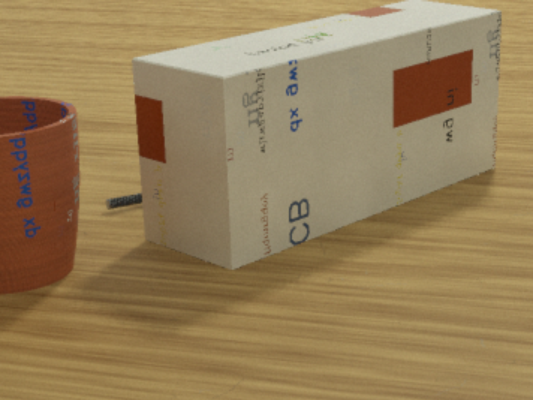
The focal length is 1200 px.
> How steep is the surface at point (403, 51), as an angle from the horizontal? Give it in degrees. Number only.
90
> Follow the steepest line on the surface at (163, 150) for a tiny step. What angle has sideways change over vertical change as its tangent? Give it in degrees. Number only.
0
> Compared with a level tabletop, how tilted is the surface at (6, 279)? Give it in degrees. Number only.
79
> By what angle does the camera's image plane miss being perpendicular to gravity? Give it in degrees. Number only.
71
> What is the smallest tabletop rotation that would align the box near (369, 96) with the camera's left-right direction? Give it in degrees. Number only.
45
